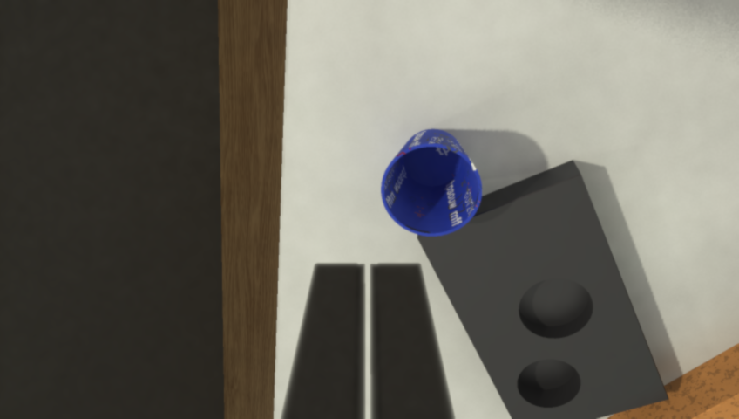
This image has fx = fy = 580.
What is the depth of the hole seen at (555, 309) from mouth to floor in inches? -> 0.4 inches
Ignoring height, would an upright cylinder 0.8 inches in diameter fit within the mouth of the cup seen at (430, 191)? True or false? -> true
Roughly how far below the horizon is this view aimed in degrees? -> 64 deg
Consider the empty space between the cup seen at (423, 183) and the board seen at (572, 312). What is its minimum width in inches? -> 0.4 inches
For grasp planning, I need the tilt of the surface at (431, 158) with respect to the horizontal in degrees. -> 0 deg
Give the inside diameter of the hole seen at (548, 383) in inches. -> 1.4 inches
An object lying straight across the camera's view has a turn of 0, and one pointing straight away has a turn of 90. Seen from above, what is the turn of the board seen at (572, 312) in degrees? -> 63 deg
